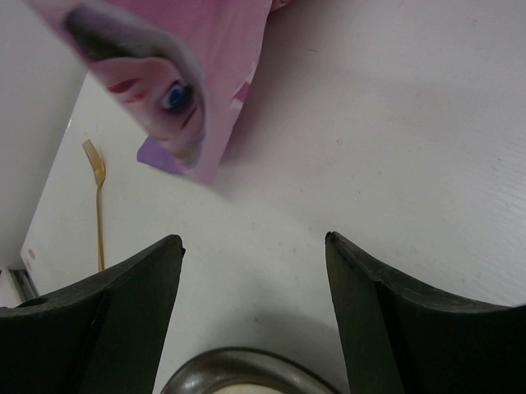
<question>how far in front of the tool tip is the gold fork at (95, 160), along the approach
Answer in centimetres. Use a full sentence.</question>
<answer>Projected onto the approach axis, the distance from the fingertips to the gold fork at (95, 160) comes to 23.4 centimetres.</answer>
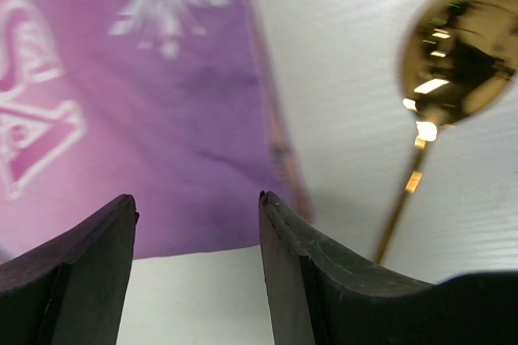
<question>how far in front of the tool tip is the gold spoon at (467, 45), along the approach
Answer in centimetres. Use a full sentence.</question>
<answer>Projected onto the approach axis, the distance from the fingertips to the gold spoon at (467, 45) comes to 4.9 centimetres.</answer>
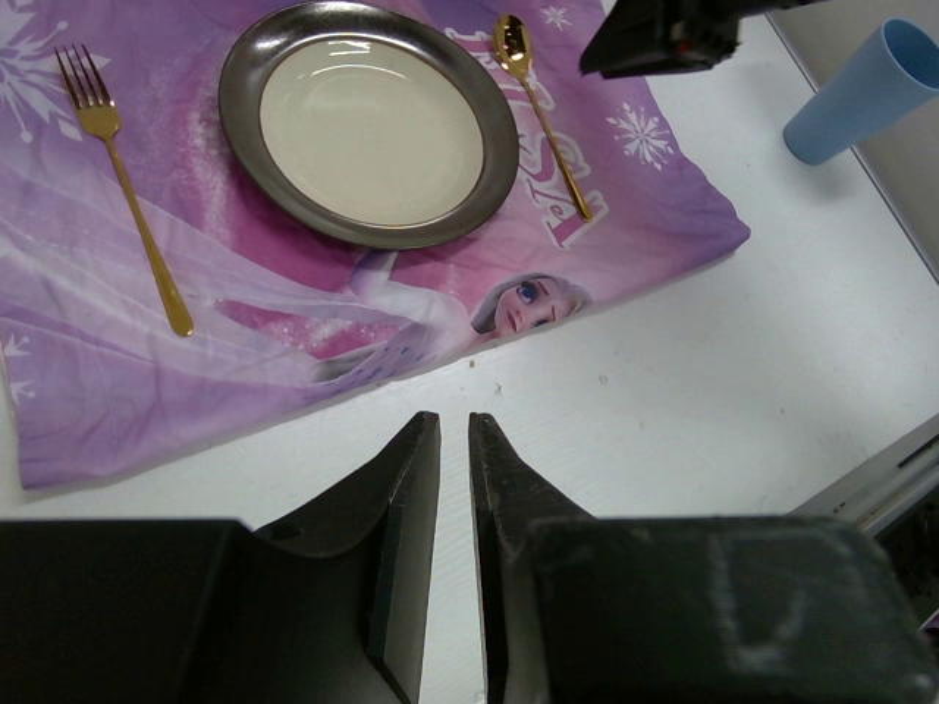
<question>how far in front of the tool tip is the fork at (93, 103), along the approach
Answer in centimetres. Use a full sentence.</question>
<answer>Projected onto the approach axis, the distance from the fingertips to the fork at (93, 103) comes to 29.0 centimetres.</answer>
